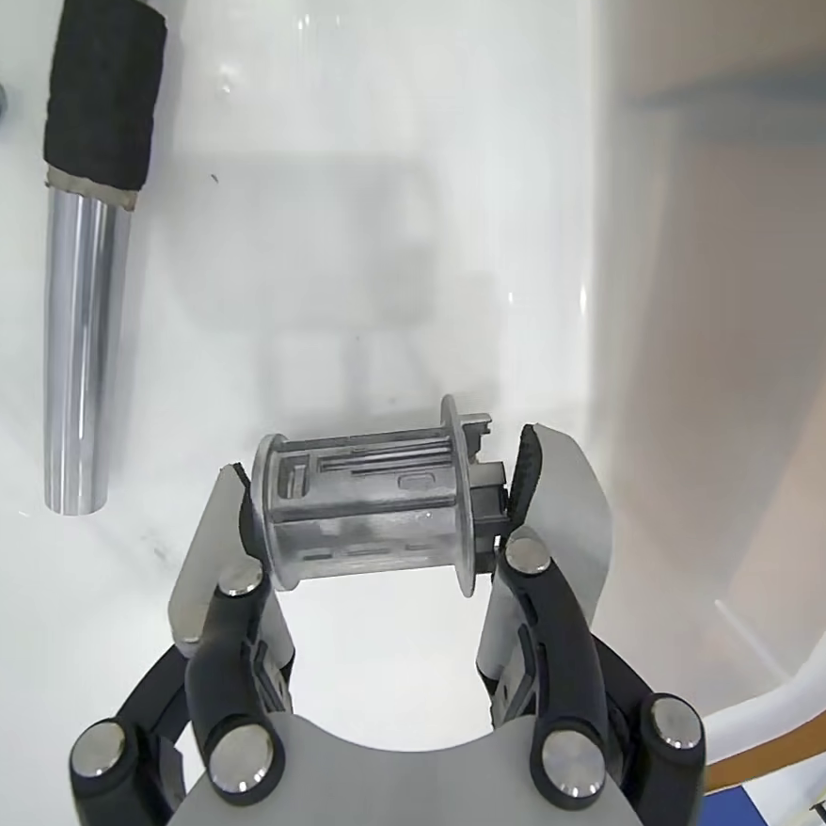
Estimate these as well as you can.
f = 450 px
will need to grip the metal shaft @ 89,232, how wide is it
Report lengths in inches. approximately 0.7 in
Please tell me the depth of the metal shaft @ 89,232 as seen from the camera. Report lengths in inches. approximately 4.2 in
